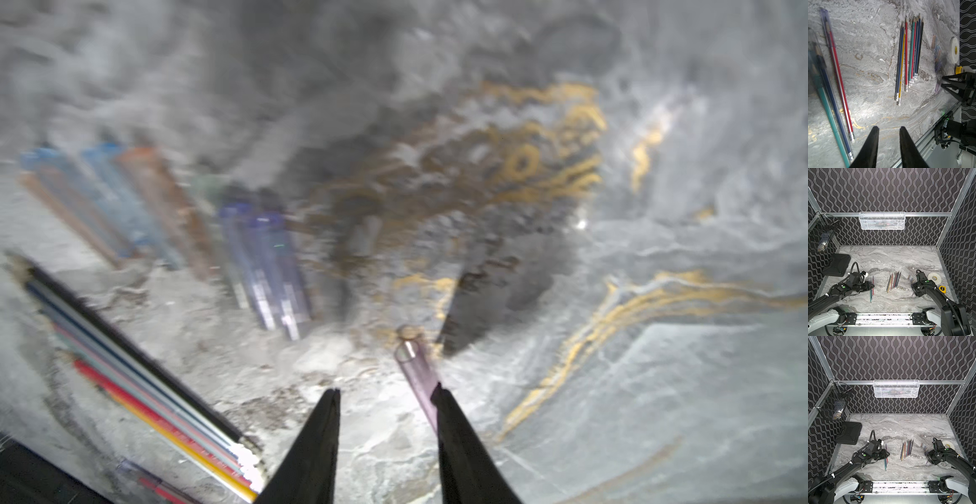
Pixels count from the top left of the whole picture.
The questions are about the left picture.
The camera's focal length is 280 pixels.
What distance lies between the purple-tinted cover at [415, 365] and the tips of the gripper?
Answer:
0.019 m
